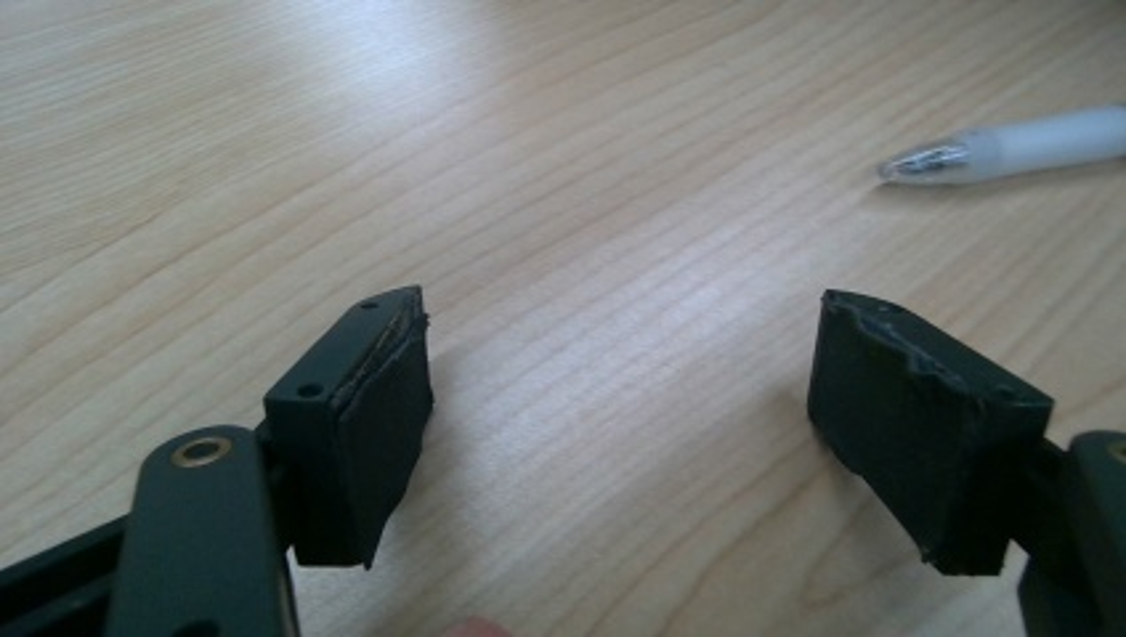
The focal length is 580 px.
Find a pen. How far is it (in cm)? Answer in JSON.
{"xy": [1010, 144], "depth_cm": 12.1}
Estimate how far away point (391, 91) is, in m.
0.14
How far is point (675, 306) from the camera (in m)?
0.11
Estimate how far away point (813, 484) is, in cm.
9.8
